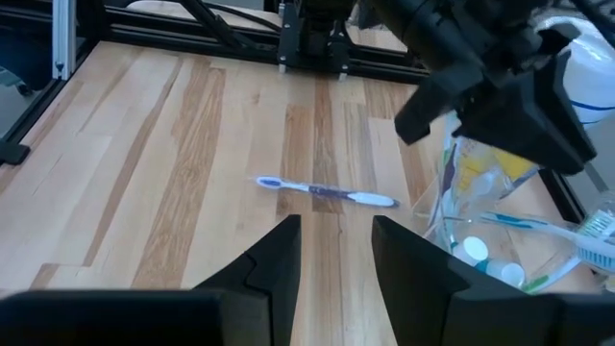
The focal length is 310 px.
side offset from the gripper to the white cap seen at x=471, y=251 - 5.3 in right
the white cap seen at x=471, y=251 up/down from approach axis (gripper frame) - 4.1 in down
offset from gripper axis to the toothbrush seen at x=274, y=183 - 2.0 in left, 3.7 in down
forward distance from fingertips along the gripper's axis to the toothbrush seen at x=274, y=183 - 10.6 in
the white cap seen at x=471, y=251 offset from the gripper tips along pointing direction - 5.3 in
